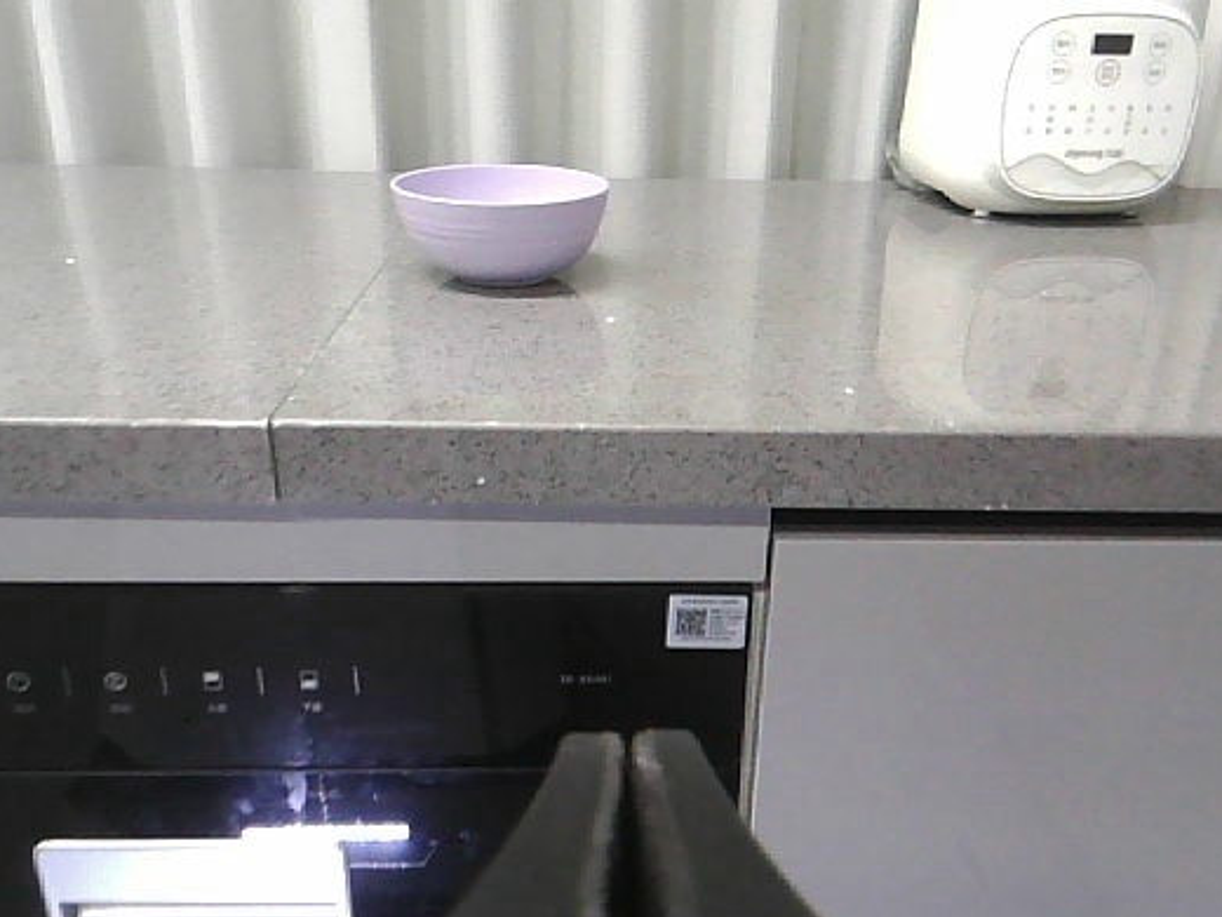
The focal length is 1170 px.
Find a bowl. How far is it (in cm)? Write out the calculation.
Pixel: (504, 224)
Edges: (405, 225), (598, 225)
Size in pixels = 598 − 405 = 193 px
Actual size ≈ 11.4 cm
Depth = focal length × actual size / size in pixels = 1170 × 11.4 / 193 = 69.1 cm
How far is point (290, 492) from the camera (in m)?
0.524
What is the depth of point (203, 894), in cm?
64.2
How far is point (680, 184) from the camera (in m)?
1.056
